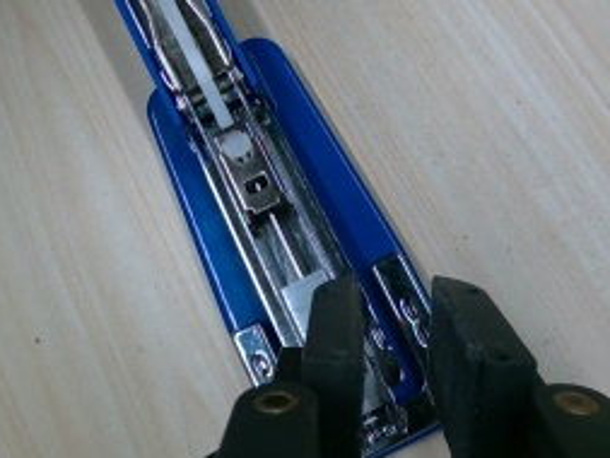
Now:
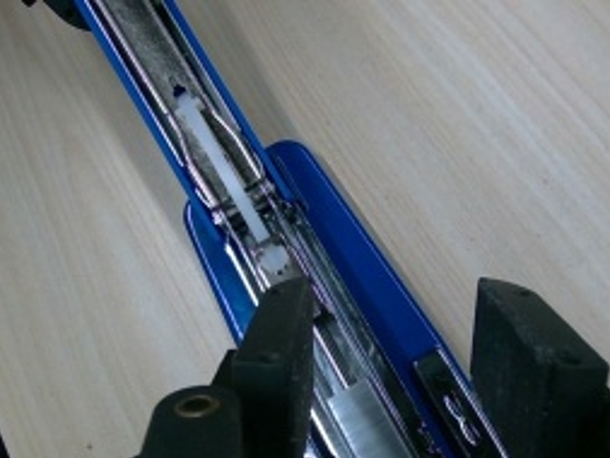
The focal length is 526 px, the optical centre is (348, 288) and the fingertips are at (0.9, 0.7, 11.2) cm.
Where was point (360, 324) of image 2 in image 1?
[320, 221]
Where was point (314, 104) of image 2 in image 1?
[291, 7]
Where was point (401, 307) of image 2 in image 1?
[364, 212]
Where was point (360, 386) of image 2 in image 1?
[315, 277]
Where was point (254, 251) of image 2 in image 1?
[216, 138]
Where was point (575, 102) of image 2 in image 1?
[555, 24]
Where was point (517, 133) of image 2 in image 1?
[494, 51]
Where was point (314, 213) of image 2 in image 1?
[283, 112]
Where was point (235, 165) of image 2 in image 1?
[204, 54]
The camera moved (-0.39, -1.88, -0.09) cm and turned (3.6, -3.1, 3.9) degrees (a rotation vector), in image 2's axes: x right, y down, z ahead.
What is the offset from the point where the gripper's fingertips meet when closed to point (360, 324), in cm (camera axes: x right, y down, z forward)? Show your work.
Match in image 1: (320, 221)
Lens distortion: small
With the camera's turn undone = (320, 221) rotated by (-3.6, 3.1, -3.9) degrees = (345, 256)
Parallax in y = 256 - 324 = -68 px
Pixels from centre = 256 - 288 = -32 px
Depth = (focal length * move down - pixels from centre * move ahead) / parallax = (526 * (-1.88) - (-32) * (-0.09)) / (-68) = (-988.88 - 2.88) / (-68) = -991.76 / (-68) = 14.6 cm
Right of the camera = (x - centre x) * depth / focal length = (360 - 348) * 14.6 / 526 = 0.3 cm
Down from the camera = (y - centre y) * depth / focal length = (324 - 288) * 14.6 / 526 = 1.0 cm
From the fingertips = (right, down, depth) - fingertips = (0.3, 1.0, 14.6) - (0.9, 0.7, 11.2) = (-0.6, 0.3, 3.4) cm
Between the fingers? no
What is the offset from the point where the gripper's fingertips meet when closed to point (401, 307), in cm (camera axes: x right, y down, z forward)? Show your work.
Match in image 1: (364, 212)
Lens distortion: small
With the camera's turn undone = (364, 212) rotated by (-3.6, 3.1, -3.9) degrees = (388, 243)
Parallax in y = 243 - 307 = -64 px
Pixels from centre = 243 - 288 = -45 px
Depth = (focal length * move down - pixels from centre * move ahead) / parallax = (526 * (-1.88) - (-45) * (-0.09)) / (-64) = (-988.88 - 4.05) / (-64) = -992.93 / (-64) = 15.5 cm
Right of the camera = (x - centre x) * depth / focal length = (401 - 348) * 15.5 / 526 = 1.6 cm
Down from the camera = (y - centre y) * depth / focal length = (307 - 288) * 15.5 / 526 = 0.6 cm
From the fingertips = (right, down, depth) - fingertips = (1.6, 0.6, 15.5) - (0.9, 0.7, 11.2) = (0.7, -0.1, 4.3) cm
Between the fingers? no
